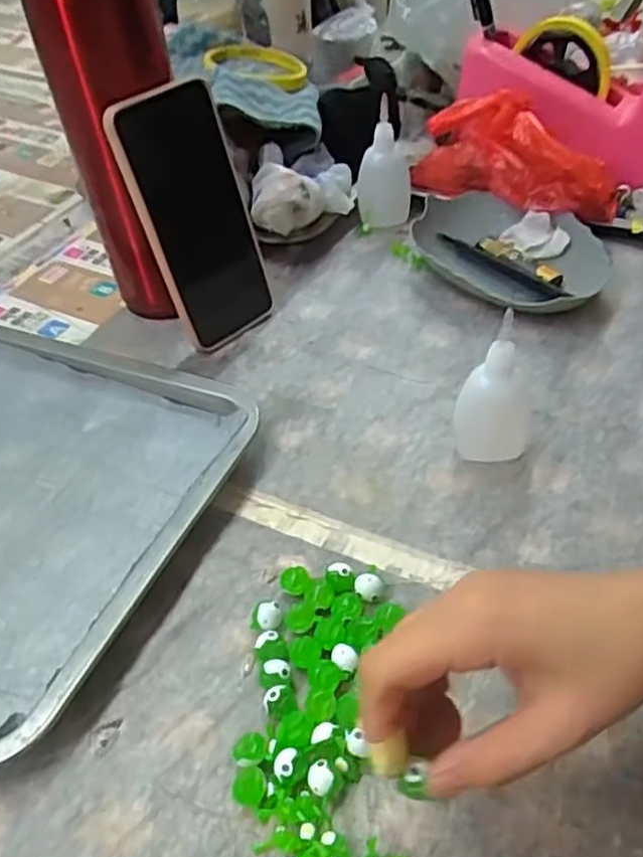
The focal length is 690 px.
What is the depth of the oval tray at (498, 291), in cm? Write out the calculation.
Opposite edges: (409, 229), (608, 279)
True size ~ 16.4 cm
Apparent size = sqrt((608 - 409)**2 + (279 - 229)**2) = 205 px
Depth = focal length * true size / apparent size = 690 * 16.4 / 205 = 55.2 cm
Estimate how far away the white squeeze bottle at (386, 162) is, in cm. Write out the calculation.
Opposite edges: (383, 93), (383, 230)
True size ~ 11.8 cm
Apparent size = 230 - 93 = 137 px
Depth = focal length * true size / apparent size = 690 * 11.8 / 137 = 59.4 cm
